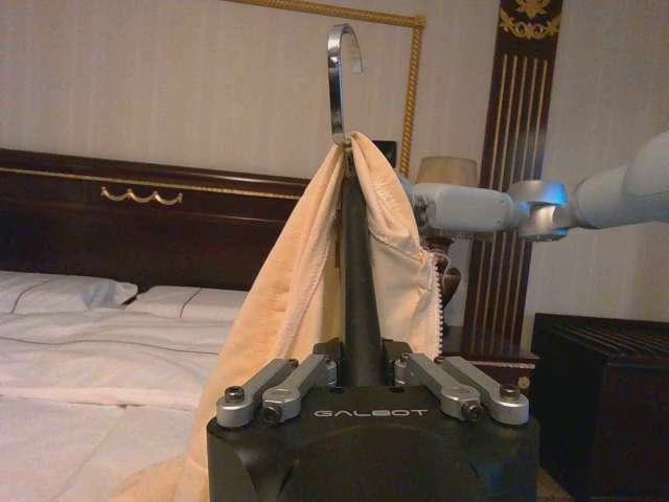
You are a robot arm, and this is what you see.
* **d_depth(pixel (97,245), pixel (17,385)):** 1.00 m.
* **depth to pixel (106,190):** 1.80 m.
* **pixel (65,236) range from camera:** 1.80 m.
* **pixel (567,446) camera depth:** 1.71 m.
